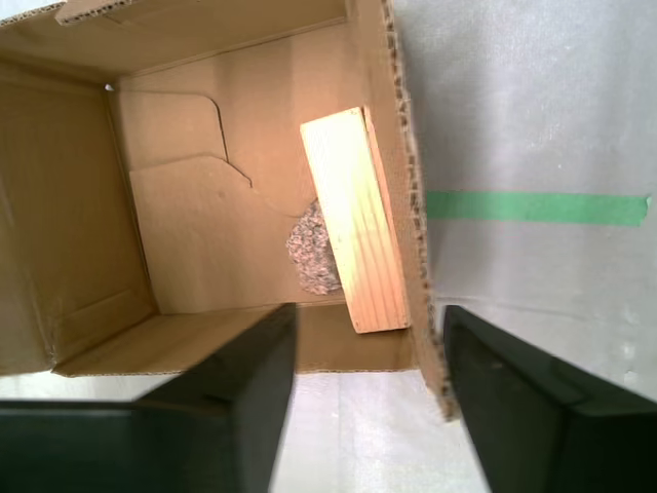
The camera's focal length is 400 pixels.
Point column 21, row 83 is 0.074 meters above the table.
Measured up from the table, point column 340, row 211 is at 0.067 meters.
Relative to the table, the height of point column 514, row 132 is 0.000 meters.
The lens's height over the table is 0.283 meters.
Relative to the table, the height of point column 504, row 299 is 0.000 meters.
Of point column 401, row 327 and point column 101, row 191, point column 101, row 191 is lower.
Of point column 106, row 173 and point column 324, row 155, point column 106, row 173 is lower.
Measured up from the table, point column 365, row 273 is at 0.066 meters.
